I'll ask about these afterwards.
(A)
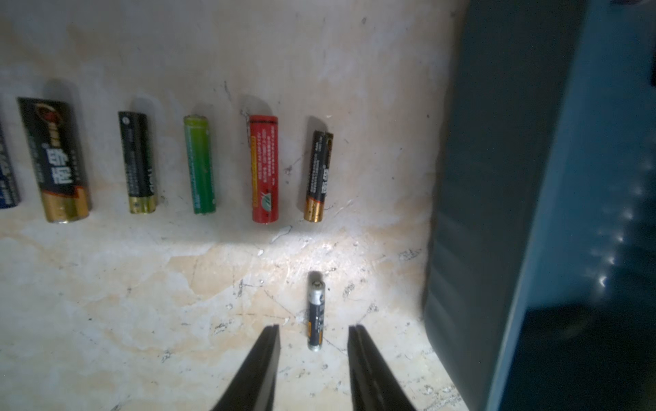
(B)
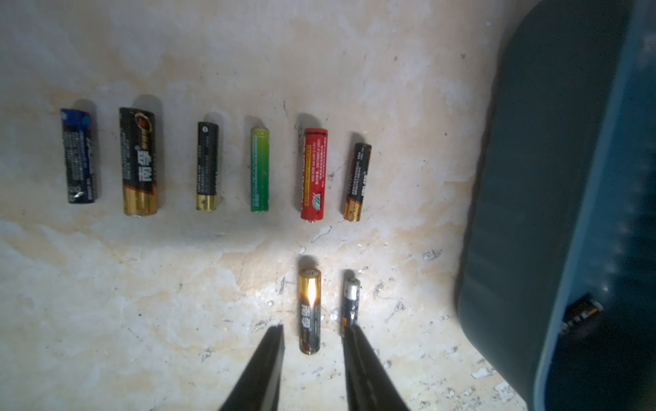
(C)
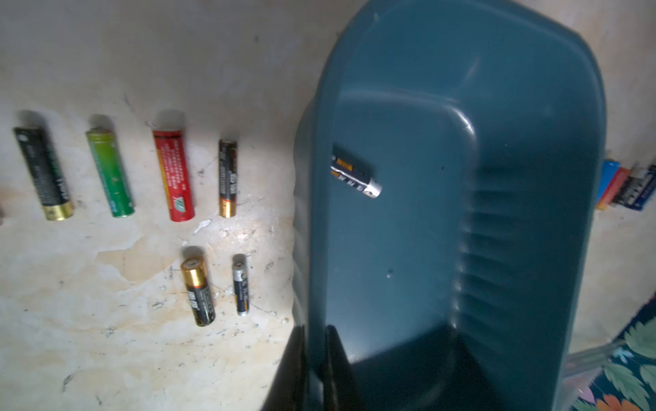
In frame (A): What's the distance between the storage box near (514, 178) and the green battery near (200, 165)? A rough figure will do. Roughly 12cm.
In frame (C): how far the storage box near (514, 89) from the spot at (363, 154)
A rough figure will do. Roughly 8cm.
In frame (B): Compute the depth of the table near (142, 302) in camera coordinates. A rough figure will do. Roughly 13cm.
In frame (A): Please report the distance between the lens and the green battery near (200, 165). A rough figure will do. Roughly 11cm.
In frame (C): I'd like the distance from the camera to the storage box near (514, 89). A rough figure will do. Roughly 12cm.
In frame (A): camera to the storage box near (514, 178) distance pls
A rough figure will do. Roughly 7cm.
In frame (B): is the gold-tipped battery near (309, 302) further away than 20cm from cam No.
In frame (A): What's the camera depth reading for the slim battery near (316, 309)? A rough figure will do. Roughly 13cm.
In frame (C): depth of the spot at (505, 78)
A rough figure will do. Roughly 12cm.
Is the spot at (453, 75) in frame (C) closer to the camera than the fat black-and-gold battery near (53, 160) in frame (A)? No.
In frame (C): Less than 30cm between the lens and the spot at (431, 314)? Yes.
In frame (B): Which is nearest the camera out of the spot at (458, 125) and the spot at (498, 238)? The spot at (498, 238).
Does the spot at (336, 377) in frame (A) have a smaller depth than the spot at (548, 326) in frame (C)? No.
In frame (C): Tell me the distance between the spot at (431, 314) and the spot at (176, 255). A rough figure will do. Roughly 19cm.
